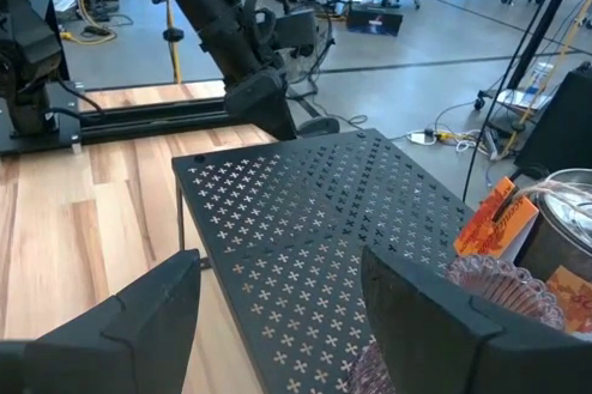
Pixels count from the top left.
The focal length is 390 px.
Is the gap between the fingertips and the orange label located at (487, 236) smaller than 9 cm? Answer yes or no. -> No.
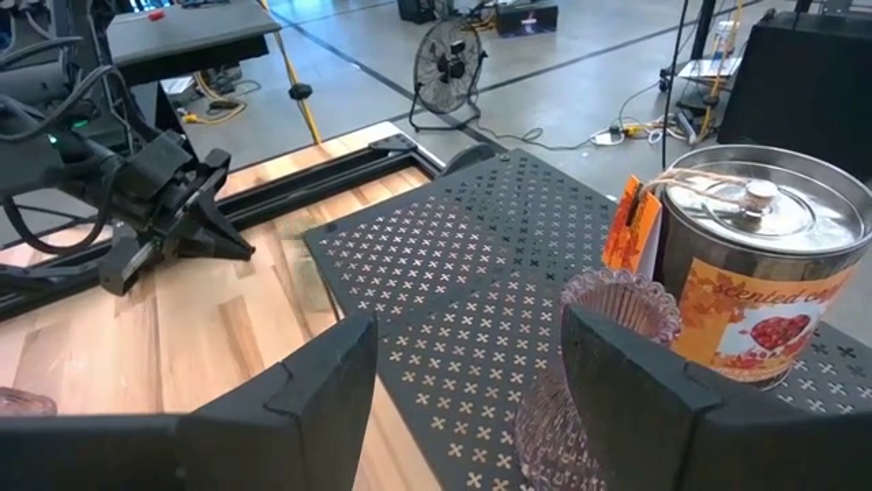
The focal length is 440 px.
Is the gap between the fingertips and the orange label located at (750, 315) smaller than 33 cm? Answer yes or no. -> Yes.
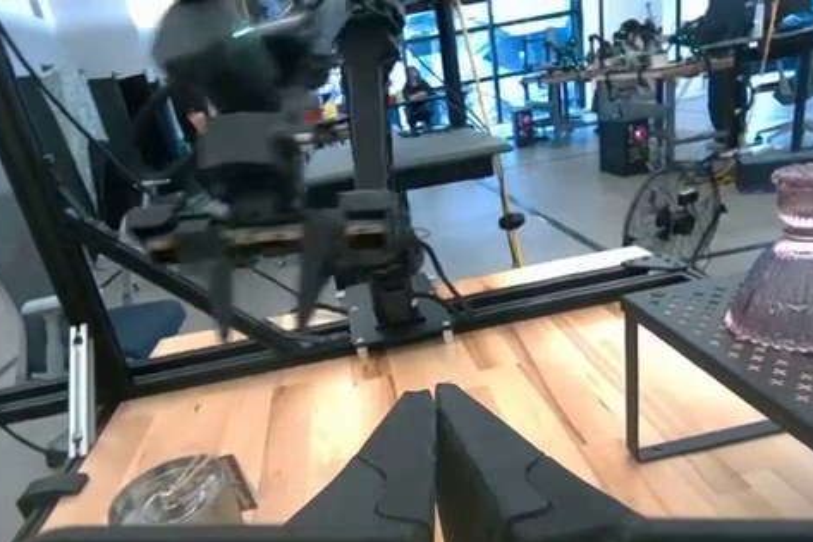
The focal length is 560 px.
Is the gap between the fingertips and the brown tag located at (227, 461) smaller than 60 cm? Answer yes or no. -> Yes.
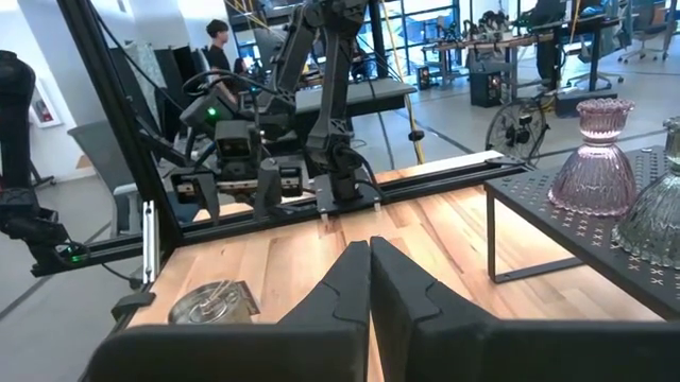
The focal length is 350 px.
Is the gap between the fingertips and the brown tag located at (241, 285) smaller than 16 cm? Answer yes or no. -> No.
